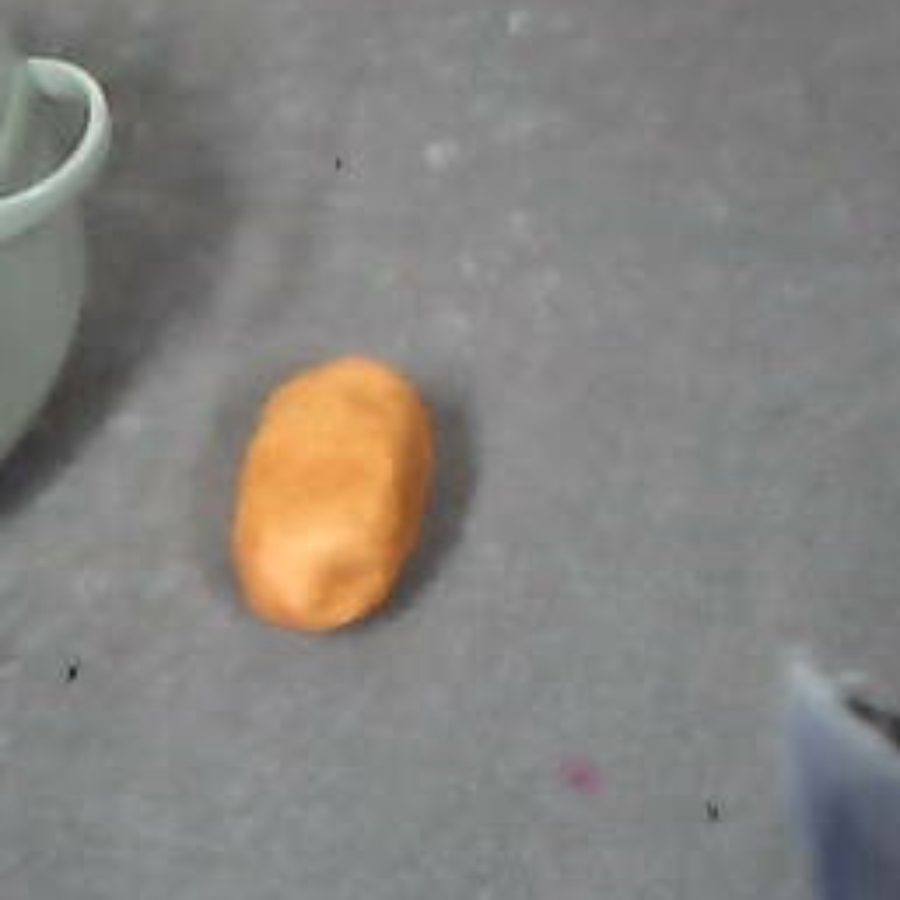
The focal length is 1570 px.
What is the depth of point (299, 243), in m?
0.59
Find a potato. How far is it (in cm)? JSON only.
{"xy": [334, 481], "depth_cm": 45.8}
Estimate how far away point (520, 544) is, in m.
0.50
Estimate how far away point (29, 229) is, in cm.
46.3
